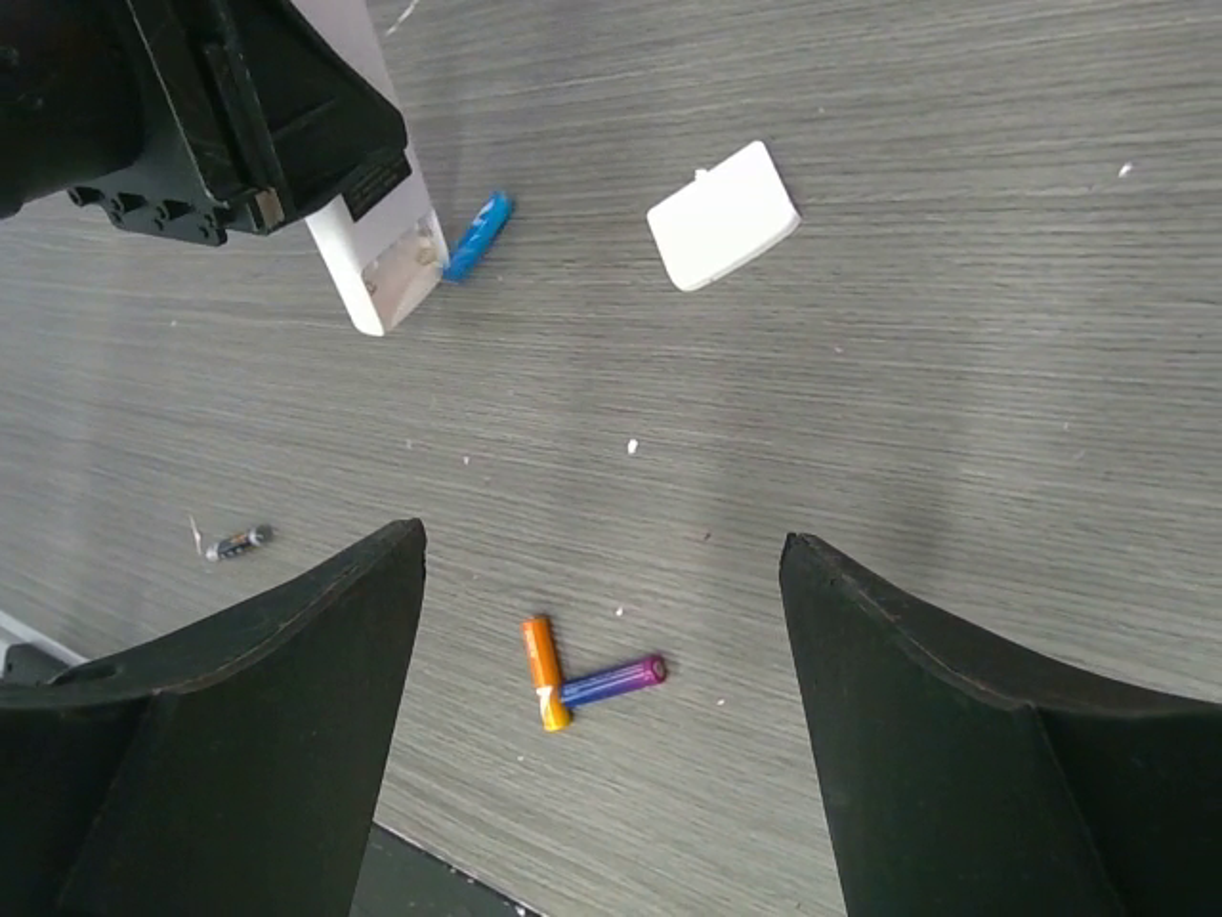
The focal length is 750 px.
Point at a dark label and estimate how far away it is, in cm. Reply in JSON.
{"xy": [379, 180], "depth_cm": 27.3}
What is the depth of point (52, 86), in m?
0.156
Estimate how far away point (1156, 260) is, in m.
0.202
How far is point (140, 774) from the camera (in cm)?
6.2
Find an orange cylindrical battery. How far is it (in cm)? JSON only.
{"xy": [537, 631], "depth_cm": 28.9}
